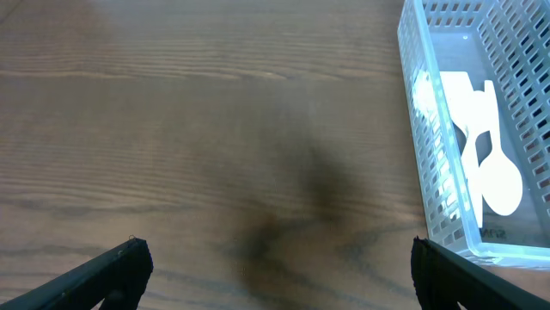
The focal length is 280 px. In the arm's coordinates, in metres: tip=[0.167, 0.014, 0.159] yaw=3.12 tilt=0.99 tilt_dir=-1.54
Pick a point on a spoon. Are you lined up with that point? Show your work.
Spoon: at (501, 183)
Spot straight below the gripper: (288, 294)
Gap right in the image ≈ 0.211 m
Gap up in the image ≈ 0.098 m
Image right, in the arm's axes = (cos(yaw), sin(yaw)) = (cos(3.12), sin(3.12)) = (-1.000, 0.022)
Image up, in the arm's axes = (-sin(yaw), cos(yaw)) = (-0.022, -1.000)
Move = gap right × image right + gap up × image up = 0.211 × (-1.000, 0.022) + 0.098 × (-0.022, -1.000) = (-0.213, -0.093) m
New position = tip + move = (0.167, 0.014) + (-0.213, -0.093) = (-0.046, -0.079) m
Distance to move = √((-0.213)² + (-0.093)²) = 0.232 m
Lined up (within 0.02 m)? 0.232 ≥ 0.02, so no
